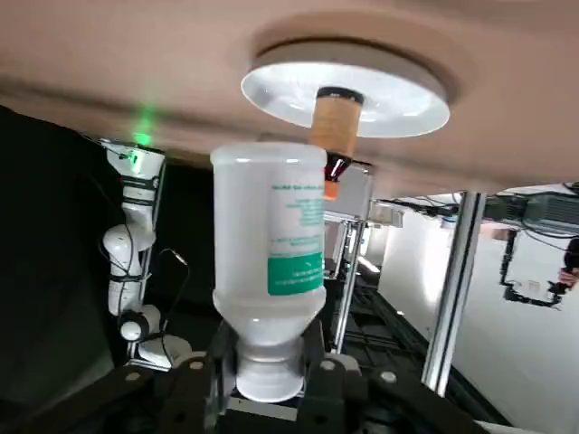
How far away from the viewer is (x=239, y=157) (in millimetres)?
121

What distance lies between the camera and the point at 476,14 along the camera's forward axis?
0.18 meters

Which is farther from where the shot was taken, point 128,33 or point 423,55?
point 128,33

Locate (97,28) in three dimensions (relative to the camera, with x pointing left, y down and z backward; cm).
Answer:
(16.3, -16.3, -29.2)

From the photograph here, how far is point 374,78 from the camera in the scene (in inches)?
11.04

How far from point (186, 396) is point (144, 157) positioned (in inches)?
50.75

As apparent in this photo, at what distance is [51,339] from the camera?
1131 mm

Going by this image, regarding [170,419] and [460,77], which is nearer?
[170,419]

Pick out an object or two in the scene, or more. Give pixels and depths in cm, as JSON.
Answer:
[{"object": "hydrogen peroxide", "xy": [268, 260], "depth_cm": 12.3}]

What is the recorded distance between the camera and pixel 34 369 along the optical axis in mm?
1088

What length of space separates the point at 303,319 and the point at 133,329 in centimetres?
133.9

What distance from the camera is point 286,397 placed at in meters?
0.13

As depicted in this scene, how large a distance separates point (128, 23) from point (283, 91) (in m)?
0.15

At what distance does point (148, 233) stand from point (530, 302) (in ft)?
6.23

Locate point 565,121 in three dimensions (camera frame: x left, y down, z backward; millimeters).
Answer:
(-240, -88, -304)

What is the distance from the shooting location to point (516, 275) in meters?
1.81

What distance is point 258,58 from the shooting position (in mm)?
268

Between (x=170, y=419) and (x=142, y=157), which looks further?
(x=142, y=157)
